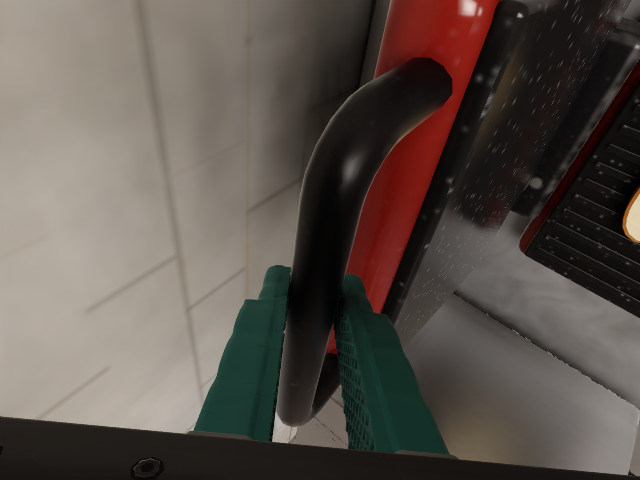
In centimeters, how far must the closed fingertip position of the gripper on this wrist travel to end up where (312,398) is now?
7.0

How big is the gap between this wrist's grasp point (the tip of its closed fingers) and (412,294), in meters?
0.076

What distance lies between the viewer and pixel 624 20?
335 mm

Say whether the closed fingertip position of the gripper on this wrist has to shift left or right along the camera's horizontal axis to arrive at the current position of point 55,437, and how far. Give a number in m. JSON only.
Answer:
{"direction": "left", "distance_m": 0.039}

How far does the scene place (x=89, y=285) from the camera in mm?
371

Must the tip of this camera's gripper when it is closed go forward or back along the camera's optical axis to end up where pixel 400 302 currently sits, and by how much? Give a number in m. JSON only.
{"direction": "forward", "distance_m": 0.041}

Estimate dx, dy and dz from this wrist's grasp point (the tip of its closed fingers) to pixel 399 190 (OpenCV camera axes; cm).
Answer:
(4.0, -4.8, -1.2)

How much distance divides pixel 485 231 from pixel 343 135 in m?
0.252

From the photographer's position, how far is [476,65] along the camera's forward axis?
0.509 ft

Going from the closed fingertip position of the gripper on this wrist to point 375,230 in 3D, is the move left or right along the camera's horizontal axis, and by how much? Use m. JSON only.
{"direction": "right", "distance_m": 0.032}

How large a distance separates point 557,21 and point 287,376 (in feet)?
0.647

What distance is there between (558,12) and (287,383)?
0.665 ft

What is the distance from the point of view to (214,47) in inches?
13.52

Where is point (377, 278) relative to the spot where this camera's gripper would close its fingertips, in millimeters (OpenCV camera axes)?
(36, -4, 30)

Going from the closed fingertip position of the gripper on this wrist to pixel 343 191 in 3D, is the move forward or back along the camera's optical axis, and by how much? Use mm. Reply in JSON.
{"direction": "back", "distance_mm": 75}

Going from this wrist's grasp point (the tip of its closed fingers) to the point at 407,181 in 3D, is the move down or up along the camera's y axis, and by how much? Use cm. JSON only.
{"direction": "up", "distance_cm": 5.2}

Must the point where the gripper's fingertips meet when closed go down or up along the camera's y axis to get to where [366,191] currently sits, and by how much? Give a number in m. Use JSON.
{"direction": "up", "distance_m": 0.041}

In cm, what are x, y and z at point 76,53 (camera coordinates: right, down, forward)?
(-15.1, -11.6, 26.3)

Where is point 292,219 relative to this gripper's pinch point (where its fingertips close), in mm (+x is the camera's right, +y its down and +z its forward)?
(-36, -55, 400)

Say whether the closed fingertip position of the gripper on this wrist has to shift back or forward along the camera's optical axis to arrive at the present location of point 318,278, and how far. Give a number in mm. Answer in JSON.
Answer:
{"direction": "back", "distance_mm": 49}
